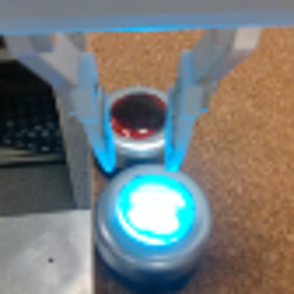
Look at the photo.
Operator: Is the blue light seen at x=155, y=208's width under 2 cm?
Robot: No.
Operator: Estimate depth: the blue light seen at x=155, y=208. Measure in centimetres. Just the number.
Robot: 20.3
